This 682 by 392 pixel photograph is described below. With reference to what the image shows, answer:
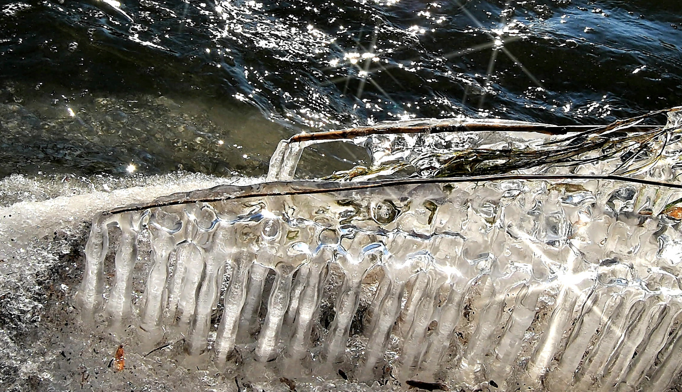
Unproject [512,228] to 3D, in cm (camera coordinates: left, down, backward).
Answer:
(-51, 10, -218)

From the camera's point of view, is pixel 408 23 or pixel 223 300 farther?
pixel 408 23

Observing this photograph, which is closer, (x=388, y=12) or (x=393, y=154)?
(x=393, y=154)

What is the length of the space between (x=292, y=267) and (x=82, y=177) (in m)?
1.57

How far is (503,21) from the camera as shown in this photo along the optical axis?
5089 mm

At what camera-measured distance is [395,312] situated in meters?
2.10

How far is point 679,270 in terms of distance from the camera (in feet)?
7.08

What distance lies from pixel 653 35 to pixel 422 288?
405 centimetres

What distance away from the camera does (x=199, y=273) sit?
204cm

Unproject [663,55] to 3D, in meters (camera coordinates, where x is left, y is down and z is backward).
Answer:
(-2.23, -0.97, -5.08)

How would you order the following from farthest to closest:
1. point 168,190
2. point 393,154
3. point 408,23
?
point 408,23
point 168,190
point 393,154

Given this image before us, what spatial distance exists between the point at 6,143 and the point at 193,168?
856 mm

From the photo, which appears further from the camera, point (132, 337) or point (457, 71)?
point (457, 71)

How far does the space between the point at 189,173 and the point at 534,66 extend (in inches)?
98.5

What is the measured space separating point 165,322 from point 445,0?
3777 mm

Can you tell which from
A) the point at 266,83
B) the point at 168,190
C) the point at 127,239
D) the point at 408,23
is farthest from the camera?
the point at 408,23

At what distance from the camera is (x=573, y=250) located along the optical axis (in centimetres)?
213

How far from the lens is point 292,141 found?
2461mm

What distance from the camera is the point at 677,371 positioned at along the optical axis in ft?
7.07

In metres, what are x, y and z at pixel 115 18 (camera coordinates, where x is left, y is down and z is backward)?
(1.37, -1.08, -4.33)

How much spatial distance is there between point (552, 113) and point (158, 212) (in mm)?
3004

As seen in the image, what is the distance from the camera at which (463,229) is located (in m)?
2.22

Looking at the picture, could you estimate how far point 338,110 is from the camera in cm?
408
